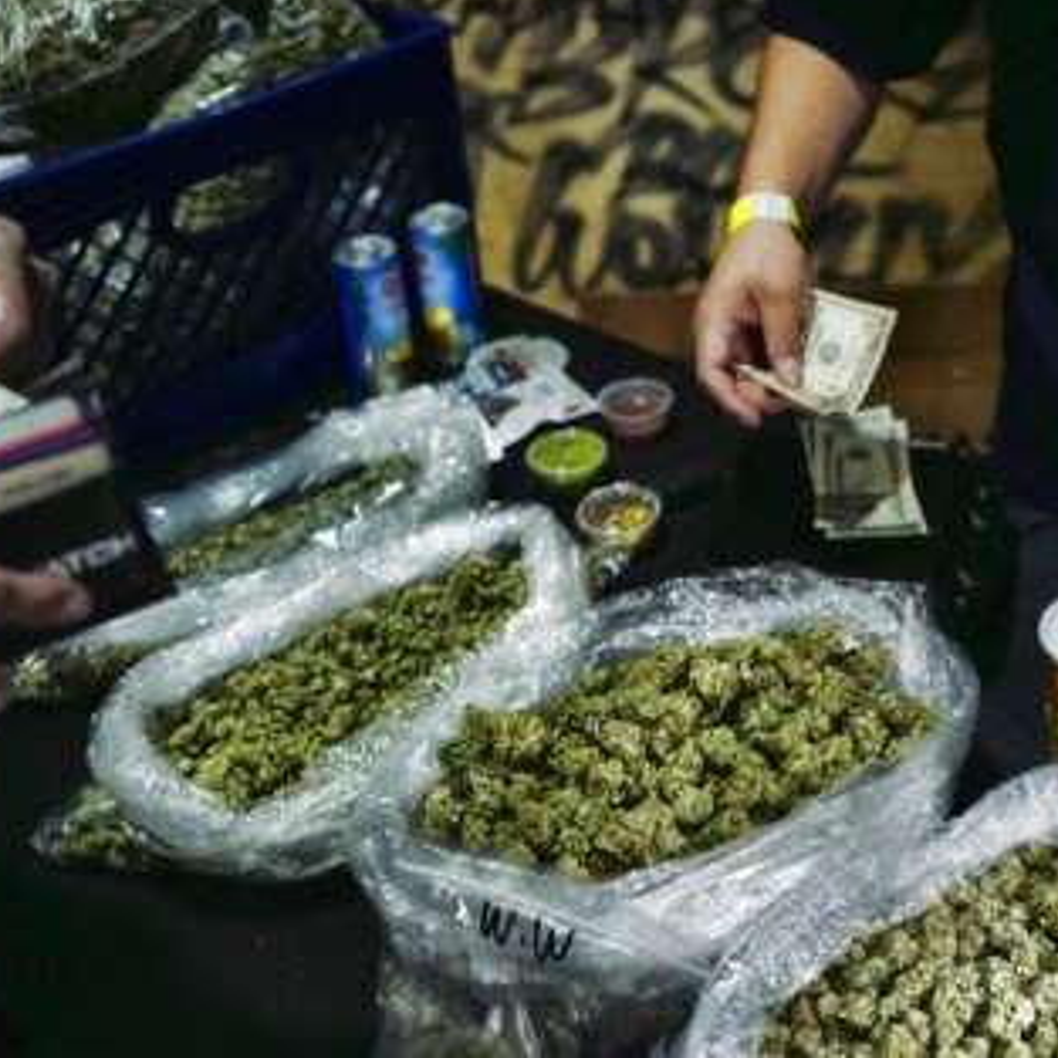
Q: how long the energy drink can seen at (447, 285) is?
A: About 0.5 feet.
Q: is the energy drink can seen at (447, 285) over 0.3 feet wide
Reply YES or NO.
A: NO.
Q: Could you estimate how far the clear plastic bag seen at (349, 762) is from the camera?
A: About 3.9 feet.
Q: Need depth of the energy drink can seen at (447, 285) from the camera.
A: About 5.3 feet.
